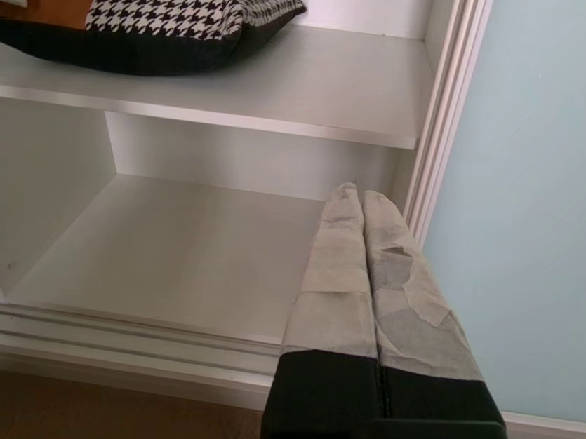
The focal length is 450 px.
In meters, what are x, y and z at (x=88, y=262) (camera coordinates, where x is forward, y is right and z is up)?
(1.005, -0.447, -0.094)

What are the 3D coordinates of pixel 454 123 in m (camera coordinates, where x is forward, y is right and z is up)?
(0.447, 0.161, 0.097)

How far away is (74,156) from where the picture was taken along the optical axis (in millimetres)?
1074

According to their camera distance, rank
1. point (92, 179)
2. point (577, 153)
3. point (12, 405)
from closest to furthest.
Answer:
point (577, 153), point (12, 405), point (92, 179)

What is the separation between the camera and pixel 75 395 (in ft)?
2.78

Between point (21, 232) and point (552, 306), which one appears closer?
point (552, 306)

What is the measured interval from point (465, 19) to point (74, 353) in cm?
82.7

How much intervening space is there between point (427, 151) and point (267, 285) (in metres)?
0.58

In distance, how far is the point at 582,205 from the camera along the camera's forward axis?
1.590 feet

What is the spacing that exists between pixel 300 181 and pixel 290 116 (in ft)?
2.00

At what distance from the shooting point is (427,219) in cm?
52.5

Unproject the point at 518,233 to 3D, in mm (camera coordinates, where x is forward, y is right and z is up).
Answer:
(521, 267, -17)

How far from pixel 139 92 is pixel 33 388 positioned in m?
0.60

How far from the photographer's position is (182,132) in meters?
1.16

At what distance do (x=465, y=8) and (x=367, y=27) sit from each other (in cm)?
59.9

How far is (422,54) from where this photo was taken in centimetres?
84.8

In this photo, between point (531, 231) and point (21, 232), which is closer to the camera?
point (531, 231)

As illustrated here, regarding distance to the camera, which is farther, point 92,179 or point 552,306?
point 92,179

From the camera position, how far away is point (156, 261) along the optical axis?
3.341 feet

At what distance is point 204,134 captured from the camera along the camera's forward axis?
1160mm

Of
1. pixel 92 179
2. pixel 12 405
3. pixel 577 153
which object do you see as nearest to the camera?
pixel 577 153

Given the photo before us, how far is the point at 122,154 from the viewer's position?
1.24 meters

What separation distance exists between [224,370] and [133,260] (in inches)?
13.99
